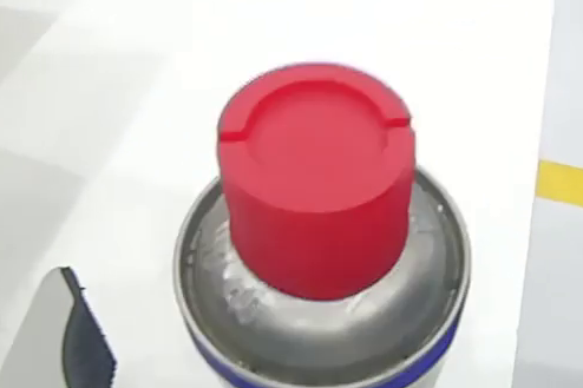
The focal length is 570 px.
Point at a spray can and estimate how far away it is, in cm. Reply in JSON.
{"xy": [323, 257], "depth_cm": 9.2}
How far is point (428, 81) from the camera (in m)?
0.369
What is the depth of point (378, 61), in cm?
37.8
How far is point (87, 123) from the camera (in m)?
0.350
